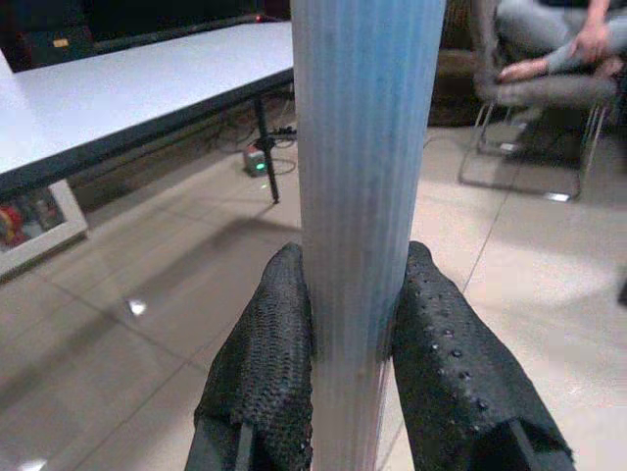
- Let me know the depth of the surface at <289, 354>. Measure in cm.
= 6.2
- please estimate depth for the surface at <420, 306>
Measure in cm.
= 7.7
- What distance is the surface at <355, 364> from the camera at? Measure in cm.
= 8.3
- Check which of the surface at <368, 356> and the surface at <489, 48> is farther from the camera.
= surface at <489, 48>
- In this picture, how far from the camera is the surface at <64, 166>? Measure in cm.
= 46.2
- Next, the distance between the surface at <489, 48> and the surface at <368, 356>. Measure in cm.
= 163.7
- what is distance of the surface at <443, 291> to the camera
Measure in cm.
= 8.0
